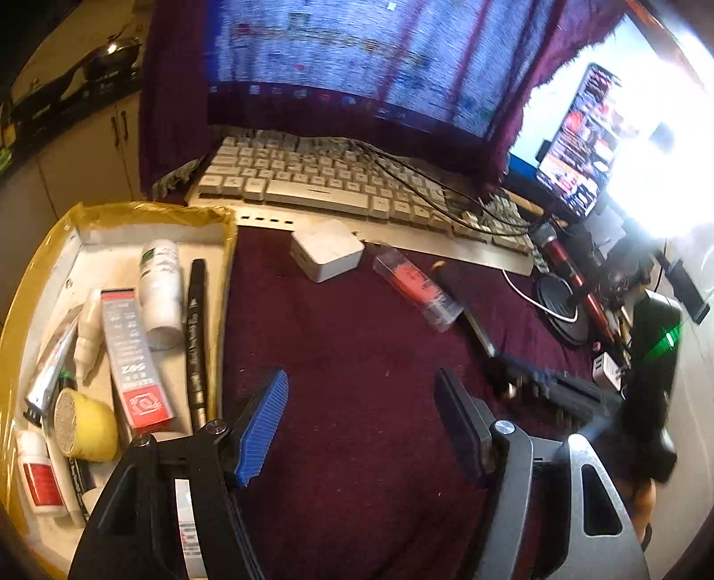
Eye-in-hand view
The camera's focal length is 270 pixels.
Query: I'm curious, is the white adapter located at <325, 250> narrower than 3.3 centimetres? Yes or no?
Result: no
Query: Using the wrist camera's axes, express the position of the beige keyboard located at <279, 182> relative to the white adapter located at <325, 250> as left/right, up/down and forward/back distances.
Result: left by 5.4 centimetres, then up by 7.9 centimetres, then forward by 3.4 centimetres
